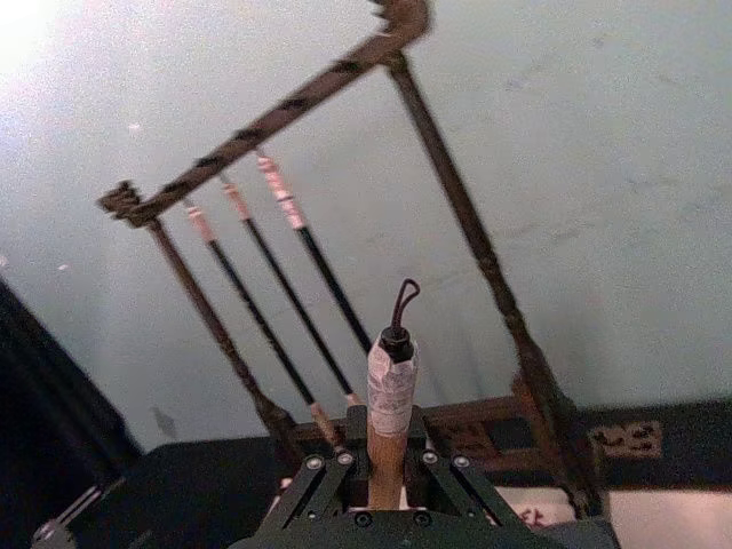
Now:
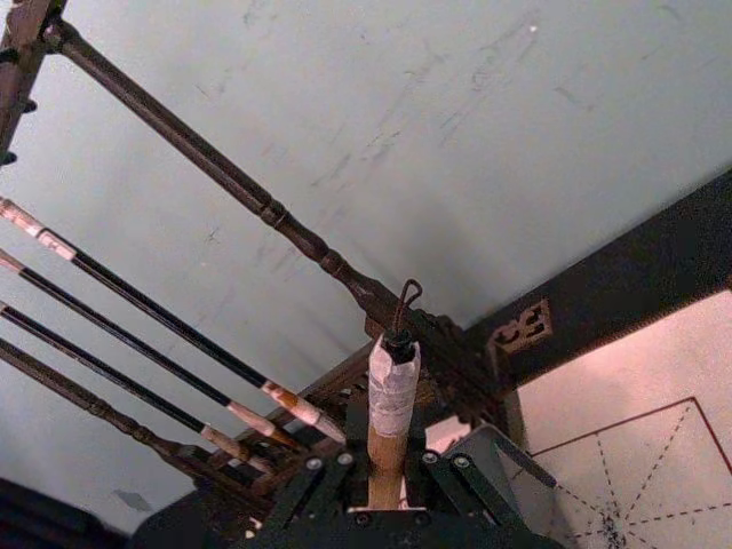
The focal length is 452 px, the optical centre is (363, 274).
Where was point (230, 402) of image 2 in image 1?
[351, 392]
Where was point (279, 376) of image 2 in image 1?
[361, 378]
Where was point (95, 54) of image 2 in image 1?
[418, 87]
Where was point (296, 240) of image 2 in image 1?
[497, 291]
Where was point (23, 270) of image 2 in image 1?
[247, 219]
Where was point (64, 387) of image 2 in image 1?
[211, 317]
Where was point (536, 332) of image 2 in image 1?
[642, 448]
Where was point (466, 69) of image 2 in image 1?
[685, 198]
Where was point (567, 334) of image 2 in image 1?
[677, 465]
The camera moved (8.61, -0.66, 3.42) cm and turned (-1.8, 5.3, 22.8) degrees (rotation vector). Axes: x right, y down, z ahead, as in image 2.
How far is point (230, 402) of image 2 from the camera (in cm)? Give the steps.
In image 1: (351, 392)
Lens distortion: small
Without the rotation = (351, 392) rotated by (1.8, -5.3, -22.8) degrees = (354, 381)
Shift in x = 354 - 230 = 124 px
Pixels from centre = 354 - 363 = -9 px
Depth = (focal length * move right - pixels from centre * move ahead) / shift = (452 * 8.61 - (-9) * 3.42) / 124 = (3891.72 - (-30.78)) / 124 = 3922.5 / 124 = 31.6 cm
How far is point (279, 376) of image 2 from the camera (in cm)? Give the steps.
In image 1: (361, 378)
Lens distortion: small
Without the rotation = (361, 378) rotated by (1.8, -5.3, -22.8) degrees = (358, 364)
Shift in x = 358 - 279 = 79 px
Pixels from centre = 358 - 363 = -5 px
Depth = (focal length * move right - pixels from centre * move ahead) / shift = (452 * 8.61 - (-5) * 3.42) / 79 = (3891.72 - (-17.1)) / 79 = 3908.82 / 79 = 49.5 cm
